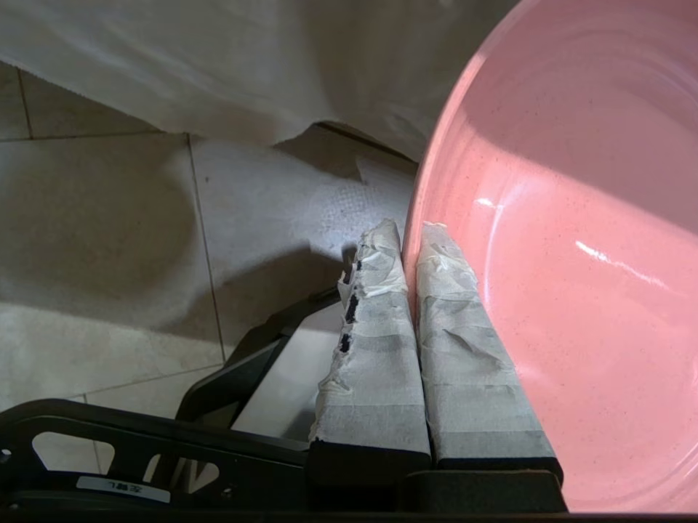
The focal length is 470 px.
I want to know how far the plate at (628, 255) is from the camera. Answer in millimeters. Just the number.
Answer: 174
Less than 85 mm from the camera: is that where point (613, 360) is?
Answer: No.
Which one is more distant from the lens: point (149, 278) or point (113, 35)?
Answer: point (149, 278)
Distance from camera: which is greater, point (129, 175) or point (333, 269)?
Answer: point (333, 269)
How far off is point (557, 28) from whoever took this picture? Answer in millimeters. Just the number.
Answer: 150
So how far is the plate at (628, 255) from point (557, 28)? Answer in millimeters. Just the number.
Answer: 86
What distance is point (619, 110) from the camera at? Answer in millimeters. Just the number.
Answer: 167
